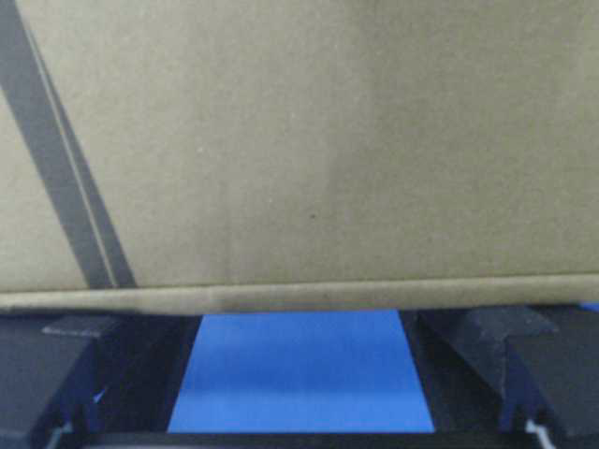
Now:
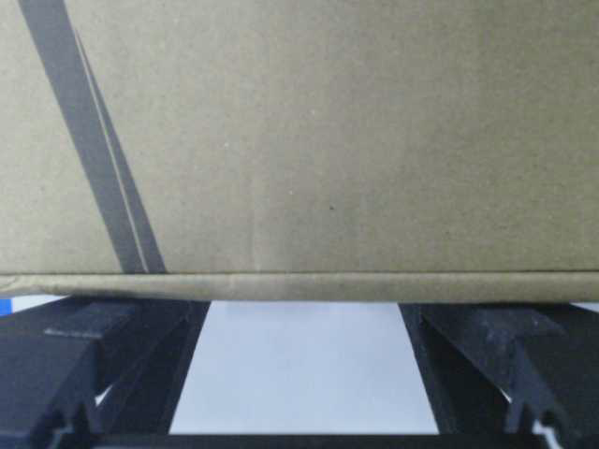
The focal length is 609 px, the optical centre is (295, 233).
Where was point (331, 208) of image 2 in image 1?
moved
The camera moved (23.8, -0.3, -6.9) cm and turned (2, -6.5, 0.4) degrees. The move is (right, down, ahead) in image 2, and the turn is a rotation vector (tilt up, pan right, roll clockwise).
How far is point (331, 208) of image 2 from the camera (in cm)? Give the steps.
In image 1: it moved, so can't triangulate
Depth ≈ 9.7 cm
